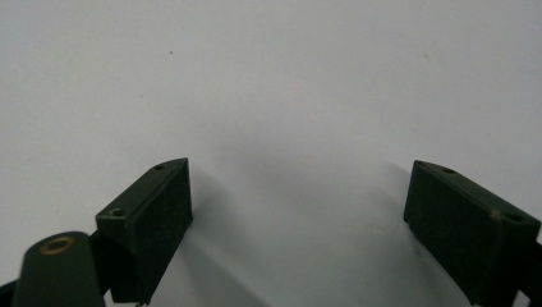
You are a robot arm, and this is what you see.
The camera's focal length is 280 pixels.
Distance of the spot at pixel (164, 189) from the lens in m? 0.07 m
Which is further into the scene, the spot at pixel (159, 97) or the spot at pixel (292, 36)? the spot at pixel (292, 36)
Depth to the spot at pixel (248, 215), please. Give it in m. 0.11 m
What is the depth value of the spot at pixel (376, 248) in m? 0.11 m
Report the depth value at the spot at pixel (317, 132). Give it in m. 0.13 m
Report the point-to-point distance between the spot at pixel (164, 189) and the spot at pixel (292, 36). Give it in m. 0.11 m
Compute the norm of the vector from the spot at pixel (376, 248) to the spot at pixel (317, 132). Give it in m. 0.05 m
